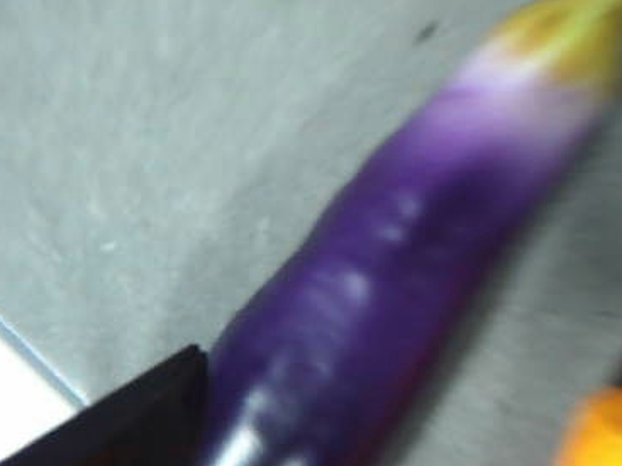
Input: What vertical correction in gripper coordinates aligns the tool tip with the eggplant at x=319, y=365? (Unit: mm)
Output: down 32 millimeters
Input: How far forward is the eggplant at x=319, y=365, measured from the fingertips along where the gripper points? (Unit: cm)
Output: 4.7 centimeters
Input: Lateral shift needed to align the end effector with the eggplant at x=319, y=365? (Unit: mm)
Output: left 26 millimeters
